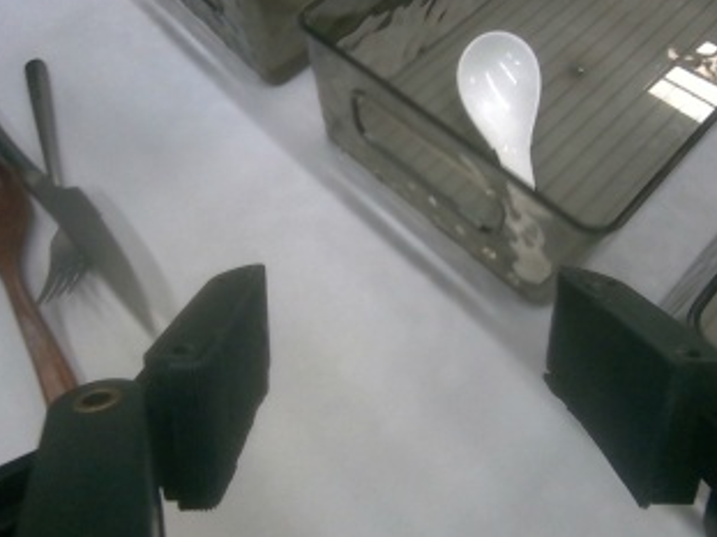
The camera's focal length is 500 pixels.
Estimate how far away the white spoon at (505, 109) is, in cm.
25.0
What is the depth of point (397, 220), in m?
0.253
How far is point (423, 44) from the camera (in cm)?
29.0
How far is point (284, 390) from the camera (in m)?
0.223
